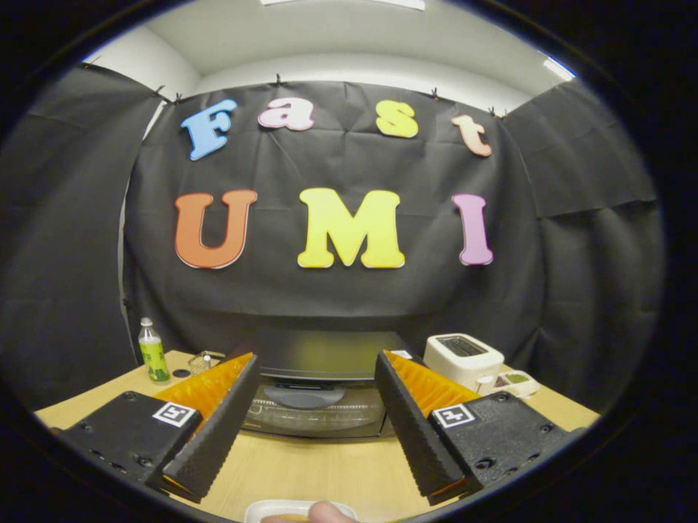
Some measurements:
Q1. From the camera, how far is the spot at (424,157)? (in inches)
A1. About 32.7 inches

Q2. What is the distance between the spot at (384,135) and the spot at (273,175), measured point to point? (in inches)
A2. About 19.3 inches

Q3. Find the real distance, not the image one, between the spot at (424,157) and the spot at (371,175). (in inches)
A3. About 10.5 inches

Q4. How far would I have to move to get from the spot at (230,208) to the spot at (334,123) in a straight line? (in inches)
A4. About 22.3 inches

